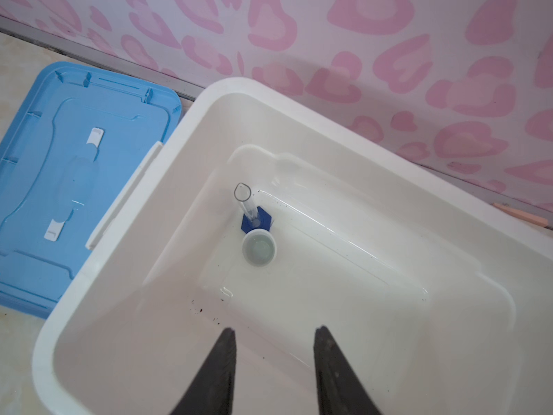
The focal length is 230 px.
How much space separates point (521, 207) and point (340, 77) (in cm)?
32.0

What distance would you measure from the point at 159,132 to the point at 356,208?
0.30m

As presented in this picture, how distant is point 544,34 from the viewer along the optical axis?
0.17 m

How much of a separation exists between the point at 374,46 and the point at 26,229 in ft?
1.61

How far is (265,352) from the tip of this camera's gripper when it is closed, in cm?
23.0

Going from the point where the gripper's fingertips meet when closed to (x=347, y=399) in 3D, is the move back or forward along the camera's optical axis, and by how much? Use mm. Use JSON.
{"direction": "back", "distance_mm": 33}

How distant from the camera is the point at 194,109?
0.557ft

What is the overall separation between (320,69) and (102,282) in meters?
0.29

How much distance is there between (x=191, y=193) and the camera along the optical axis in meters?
0.19

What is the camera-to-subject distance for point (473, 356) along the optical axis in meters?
0.22

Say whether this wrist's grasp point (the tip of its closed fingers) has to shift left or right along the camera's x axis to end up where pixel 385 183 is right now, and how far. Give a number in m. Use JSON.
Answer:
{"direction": "right", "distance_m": 0.084}

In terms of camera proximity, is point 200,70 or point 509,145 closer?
point 509,145

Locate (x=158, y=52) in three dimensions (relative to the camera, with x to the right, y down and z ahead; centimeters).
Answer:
(-18.3, -22.3, 35.5)

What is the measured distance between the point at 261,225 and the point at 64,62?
1.311ft

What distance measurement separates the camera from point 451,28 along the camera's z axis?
192 mm

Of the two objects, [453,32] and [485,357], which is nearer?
[453,32]

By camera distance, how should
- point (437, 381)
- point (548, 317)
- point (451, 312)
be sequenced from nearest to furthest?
1. point (548, 317)
2. point (437, 381)
3. point (451, 312)

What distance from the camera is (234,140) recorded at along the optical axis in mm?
214

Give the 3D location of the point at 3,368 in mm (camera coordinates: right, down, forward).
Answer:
(-356, 196, 294)

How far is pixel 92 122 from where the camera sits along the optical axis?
35.3 centimetres

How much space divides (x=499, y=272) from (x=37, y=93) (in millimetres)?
620

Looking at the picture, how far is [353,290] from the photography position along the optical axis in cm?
30.6

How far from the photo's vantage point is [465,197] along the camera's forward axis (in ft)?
0.51

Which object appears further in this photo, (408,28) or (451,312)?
(451,312)

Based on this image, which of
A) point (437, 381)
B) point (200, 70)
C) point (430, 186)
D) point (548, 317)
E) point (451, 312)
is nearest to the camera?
point (430, 186)

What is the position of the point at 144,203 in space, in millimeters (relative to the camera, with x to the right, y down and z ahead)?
(-89, -2, 155)

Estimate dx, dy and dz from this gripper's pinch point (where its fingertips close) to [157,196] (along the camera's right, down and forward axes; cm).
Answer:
(-8.1, -5.8, 6.7)
